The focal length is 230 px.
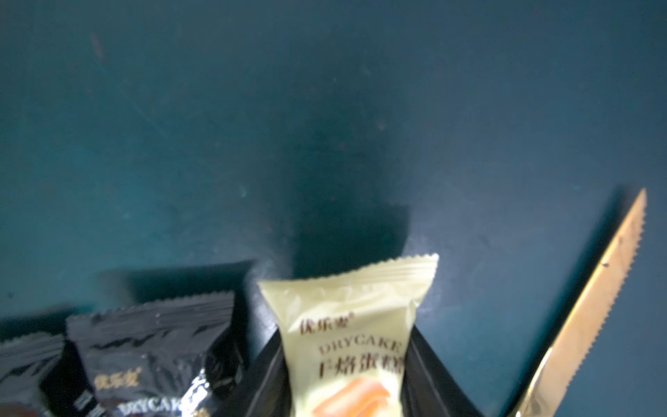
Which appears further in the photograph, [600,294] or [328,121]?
[600,294]

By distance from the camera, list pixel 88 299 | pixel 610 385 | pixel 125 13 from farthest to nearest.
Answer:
pixel 610 385 > pixel 88 299 > pixel 125 13

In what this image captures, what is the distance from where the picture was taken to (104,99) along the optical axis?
2.80 inches

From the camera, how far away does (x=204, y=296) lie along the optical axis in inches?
3.23

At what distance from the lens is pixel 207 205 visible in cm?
8.1

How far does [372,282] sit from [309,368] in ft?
0.11

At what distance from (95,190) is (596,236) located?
0.606ft

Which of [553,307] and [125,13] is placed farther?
[553,307]

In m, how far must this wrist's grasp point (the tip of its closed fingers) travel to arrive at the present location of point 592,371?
0.12

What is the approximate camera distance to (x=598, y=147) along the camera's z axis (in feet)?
0.27

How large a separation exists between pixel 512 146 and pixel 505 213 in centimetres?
2.3

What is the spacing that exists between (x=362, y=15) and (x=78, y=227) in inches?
4.49

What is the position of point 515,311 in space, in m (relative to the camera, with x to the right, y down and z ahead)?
(0.076, 0.042, 0.099)

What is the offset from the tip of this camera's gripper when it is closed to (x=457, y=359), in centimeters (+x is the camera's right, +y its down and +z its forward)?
(4.9, 1.3, 1.0)

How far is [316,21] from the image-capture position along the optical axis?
2.71 inches

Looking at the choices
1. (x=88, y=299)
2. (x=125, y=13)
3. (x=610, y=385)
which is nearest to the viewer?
(x=125, y=13)

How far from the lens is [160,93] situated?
71mm

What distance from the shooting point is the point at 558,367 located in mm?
105

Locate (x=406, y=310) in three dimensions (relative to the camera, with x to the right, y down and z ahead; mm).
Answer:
(22, 31, 73)

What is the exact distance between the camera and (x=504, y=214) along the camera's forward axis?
0.09 meters

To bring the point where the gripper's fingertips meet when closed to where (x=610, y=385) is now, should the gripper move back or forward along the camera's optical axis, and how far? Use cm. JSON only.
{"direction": "forward", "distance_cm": 2.0}

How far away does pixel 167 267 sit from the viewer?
8.6cm

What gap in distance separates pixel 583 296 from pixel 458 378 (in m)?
0.06

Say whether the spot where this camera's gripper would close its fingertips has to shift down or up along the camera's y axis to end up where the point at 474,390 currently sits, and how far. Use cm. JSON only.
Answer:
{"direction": "down", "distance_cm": 3.0}

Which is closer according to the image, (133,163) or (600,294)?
(133,163)

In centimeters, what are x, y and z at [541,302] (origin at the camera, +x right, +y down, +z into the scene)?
(8.7, 3.9, 9.9)

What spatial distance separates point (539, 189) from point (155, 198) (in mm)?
136
